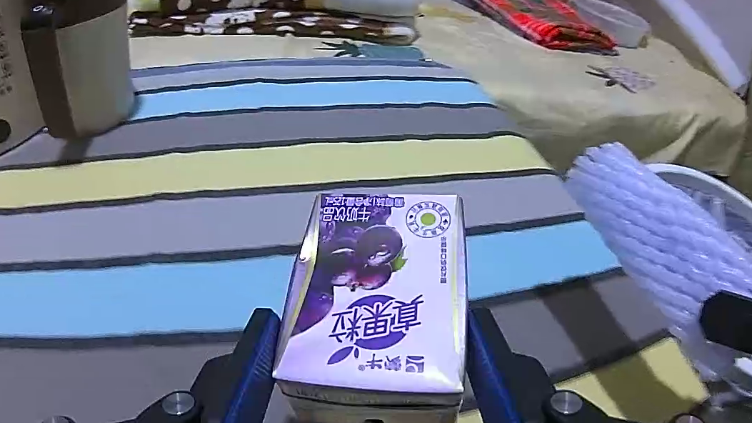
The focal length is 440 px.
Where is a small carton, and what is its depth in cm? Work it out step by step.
Pixel: (373, 333)
Edges: (285, 306), (466, 314)
Size in pixels = √((466 - 285)² + (314 - 306)²) = 181 px
Physical size ≈ 4.9 cm
Distance from the camera = focal length × physical size / size in pixels = 440 × 4.9 / 181 = 11.9 cm
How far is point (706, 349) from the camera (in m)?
0.122
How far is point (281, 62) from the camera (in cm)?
41.6
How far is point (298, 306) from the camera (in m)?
0.119
